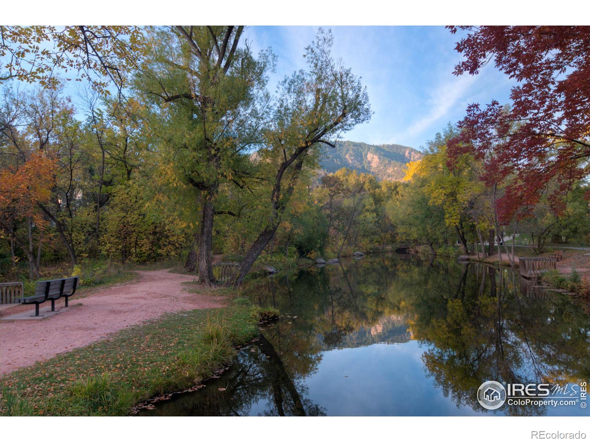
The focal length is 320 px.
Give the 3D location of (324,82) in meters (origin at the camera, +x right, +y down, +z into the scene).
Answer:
(0.97, -4.54, 10.54)

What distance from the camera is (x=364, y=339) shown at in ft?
22.6

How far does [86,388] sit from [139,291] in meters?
7.05

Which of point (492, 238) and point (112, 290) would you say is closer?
point (112, 290)

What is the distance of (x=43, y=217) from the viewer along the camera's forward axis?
14.8m

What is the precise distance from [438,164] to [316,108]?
669 inches

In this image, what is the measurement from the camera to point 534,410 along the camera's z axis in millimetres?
3580

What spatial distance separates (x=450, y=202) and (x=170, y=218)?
19.3 m

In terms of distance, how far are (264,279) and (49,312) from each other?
10.8 m

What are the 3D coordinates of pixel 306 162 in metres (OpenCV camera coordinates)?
(0.44, -2.21, 12.25)

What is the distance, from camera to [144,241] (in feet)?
58.3

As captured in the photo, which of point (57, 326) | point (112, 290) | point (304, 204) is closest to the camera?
point (57, 326)

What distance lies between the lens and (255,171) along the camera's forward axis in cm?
1133

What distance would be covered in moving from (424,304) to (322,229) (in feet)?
56.7

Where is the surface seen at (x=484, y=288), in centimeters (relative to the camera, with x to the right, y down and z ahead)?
(732, 260, 1243)

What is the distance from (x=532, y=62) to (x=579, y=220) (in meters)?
23.1

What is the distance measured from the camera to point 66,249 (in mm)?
17234

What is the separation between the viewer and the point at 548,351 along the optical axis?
5.50 m

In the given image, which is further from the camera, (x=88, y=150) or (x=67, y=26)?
(x=88, y=150)

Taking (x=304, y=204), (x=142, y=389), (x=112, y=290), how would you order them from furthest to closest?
1. (x=304, y=204)
2. (x=112, y=290)
3. (x=142, y=389)

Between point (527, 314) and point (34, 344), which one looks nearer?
point (34, 344)

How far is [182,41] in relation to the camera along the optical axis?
1122 centimetres

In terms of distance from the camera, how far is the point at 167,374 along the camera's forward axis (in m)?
4.39
